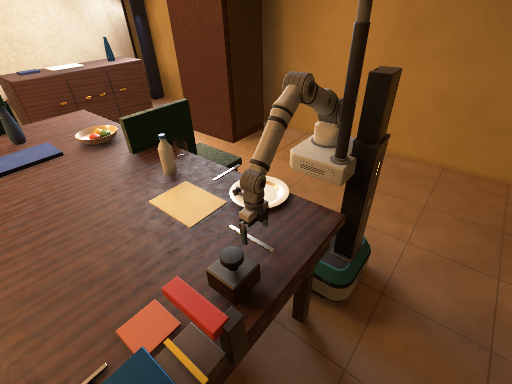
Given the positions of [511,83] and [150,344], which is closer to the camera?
[150,344]

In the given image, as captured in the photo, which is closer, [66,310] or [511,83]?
[66,310]

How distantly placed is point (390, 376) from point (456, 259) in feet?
3.367

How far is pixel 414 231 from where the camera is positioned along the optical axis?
2.132 m

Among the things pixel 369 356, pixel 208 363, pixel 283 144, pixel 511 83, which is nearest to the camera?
pixel 208 363

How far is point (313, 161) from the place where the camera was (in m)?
1.231

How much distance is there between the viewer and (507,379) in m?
1.295

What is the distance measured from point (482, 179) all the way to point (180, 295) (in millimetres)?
3195

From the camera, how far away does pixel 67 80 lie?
3.549 m

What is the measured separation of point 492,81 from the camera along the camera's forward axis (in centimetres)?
236.3

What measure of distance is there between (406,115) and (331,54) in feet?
3.523

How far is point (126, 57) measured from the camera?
172.13 inches

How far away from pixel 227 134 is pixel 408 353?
290.0 cm

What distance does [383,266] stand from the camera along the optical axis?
1.863 meters

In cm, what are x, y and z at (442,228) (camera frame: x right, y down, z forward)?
(146.7, 28.7, 215.0)

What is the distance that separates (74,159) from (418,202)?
2674mm

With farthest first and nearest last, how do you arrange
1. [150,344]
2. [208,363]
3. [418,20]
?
[418,20] > [150,344] > [208,363]

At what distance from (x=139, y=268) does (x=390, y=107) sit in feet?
3.831

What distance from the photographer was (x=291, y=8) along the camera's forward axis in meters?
3.153

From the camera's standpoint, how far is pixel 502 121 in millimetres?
2442

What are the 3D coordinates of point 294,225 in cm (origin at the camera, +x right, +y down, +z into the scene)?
(15.5, 13.5, 110.4)

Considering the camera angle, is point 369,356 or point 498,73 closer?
point 369,356

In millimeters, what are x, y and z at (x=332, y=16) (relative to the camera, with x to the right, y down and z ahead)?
(817, -1875, 2921)
